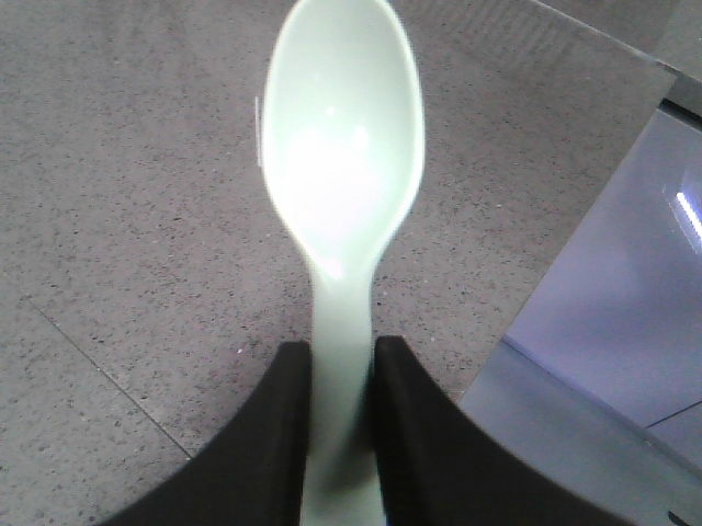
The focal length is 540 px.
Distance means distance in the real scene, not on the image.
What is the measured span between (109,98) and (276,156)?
46.2cm

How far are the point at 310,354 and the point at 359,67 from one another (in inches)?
2.89

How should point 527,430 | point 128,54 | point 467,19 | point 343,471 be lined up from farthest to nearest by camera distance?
point 527,430 > point 467,19 > point 128,54 > point 343,471

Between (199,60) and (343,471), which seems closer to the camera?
(343,471)

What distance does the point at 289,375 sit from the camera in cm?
9.8

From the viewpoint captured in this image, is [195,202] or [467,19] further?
[467,19]

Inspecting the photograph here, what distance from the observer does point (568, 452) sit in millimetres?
1230

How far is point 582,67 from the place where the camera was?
2.142 ft

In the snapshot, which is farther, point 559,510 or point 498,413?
point 498,413

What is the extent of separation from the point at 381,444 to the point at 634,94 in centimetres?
66.3

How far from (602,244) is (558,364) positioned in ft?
1.292

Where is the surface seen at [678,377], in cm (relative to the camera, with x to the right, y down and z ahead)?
(63.1, 25.4, 100.1)

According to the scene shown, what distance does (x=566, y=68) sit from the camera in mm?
648

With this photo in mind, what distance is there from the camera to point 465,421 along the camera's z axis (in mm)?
84

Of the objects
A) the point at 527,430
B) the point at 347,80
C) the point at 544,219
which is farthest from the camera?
the point at 527,430

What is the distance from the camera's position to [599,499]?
46.52 inches

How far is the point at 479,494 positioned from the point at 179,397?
347mm

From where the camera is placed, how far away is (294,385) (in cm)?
9.4

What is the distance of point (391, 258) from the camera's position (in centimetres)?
46.4

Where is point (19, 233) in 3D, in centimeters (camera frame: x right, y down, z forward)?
(-25.5, -0.5, 43.7)

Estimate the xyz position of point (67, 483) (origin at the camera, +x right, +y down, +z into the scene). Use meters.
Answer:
(-0.169, 0.153, 0.340)

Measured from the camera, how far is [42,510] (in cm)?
33.1

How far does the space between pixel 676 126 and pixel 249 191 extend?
1.928 feet
